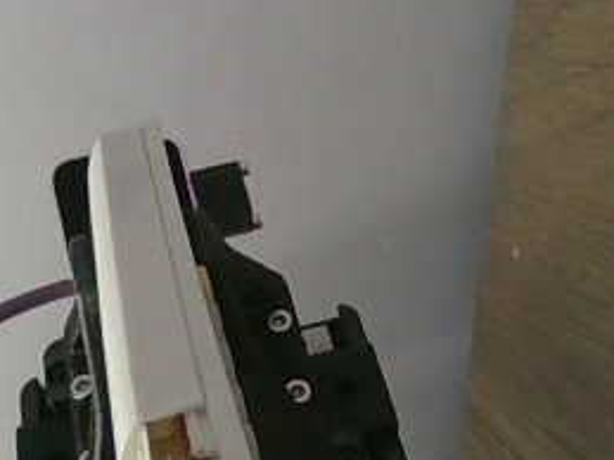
The surface at (321, 62) sits 65.8 centimeters from the camera.
Of the pair the surface at (131, 342) and the surface at (380, 299), the one farther out is the surface at (380, 299).
The surface at (603, 13) has a depth from the camera of 48.9 centimeters.
The surface at (48, 46) appears at a camera distance of 62.2 centimeters.
The surface at (380, 299) and the surface at (321, 62) are 18.1 centimeters apart.
Seen from the camera, the surface at (453, 1) lies at a depth of 66.6 centimeters.
The surface at (122, 100) appears at a camera distance of 63.8 centimeters.
